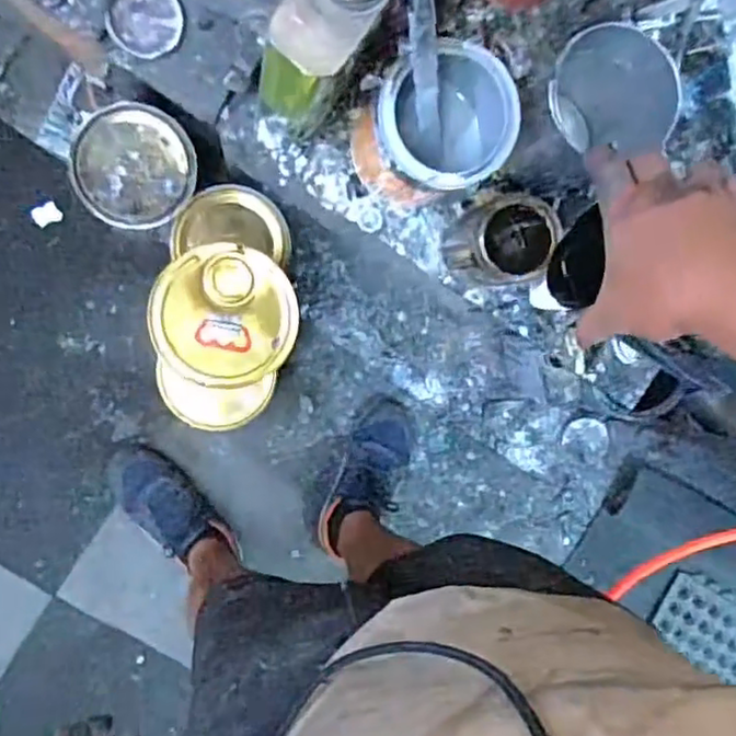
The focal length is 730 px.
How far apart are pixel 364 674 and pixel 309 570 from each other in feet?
2.72

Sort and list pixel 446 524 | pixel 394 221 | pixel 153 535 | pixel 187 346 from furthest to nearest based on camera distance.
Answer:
pixel 446 524 → pixel 153 535 → pixel 187 346 → pixel 394 221

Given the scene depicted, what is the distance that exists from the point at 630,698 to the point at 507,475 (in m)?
0.99

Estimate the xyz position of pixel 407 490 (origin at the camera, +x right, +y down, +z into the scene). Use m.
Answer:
(0.068, 0.209, 1.237)

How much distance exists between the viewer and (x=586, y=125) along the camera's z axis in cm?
68.5

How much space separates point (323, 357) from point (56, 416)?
1.460 ft

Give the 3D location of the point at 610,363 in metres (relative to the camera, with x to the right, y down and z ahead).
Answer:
(0.398, -0.007, 1.204)

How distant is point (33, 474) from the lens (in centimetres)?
116.4

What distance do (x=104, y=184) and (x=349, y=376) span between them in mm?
488

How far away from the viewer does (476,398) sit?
1.26 meters

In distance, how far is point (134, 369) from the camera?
1172 mm

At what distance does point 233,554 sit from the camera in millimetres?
1100

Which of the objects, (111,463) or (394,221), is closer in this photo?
(394,221)

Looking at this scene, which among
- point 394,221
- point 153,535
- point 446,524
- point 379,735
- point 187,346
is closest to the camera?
point 379,735

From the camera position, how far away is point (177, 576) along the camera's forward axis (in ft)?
3.79

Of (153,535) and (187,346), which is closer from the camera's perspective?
(187,346)

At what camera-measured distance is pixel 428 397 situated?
1.25 meters

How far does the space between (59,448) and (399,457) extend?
0.56 metres

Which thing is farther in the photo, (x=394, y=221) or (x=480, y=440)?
(x=480, y=440)

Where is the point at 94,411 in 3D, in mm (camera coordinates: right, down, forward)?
(-443, 71, 1161)

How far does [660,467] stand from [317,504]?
581 mm

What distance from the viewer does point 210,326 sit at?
790mm

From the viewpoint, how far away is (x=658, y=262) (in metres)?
0.43
